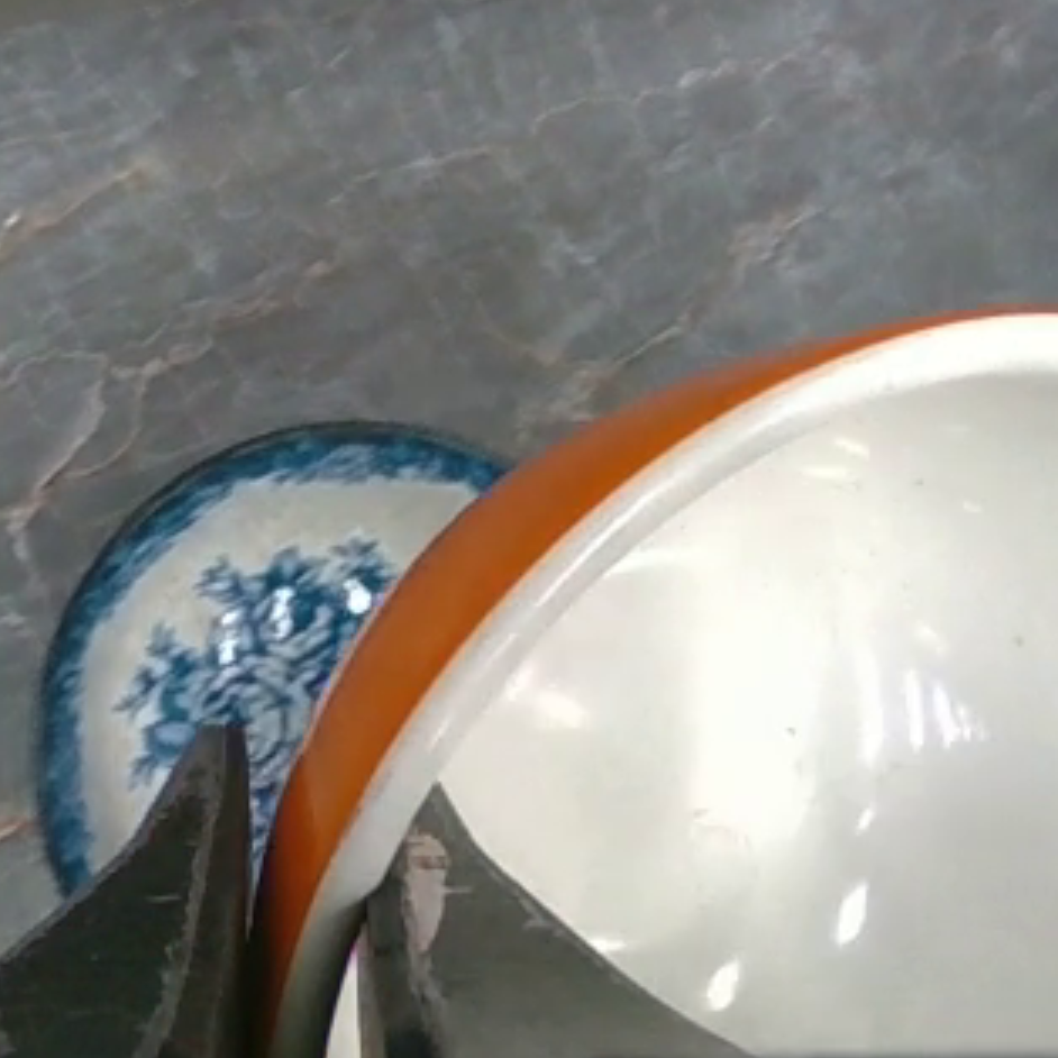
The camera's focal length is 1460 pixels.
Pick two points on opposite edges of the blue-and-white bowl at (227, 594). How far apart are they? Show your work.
Real size ≈ 9.8 cm
Edge pixels: (64, 886), (357, 421)
Apparent size = √((357 - 64)² + (886 - 421)²) = 550 px
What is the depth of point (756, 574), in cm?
15.5
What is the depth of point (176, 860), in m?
0.106
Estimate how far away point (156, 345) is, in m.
0.313
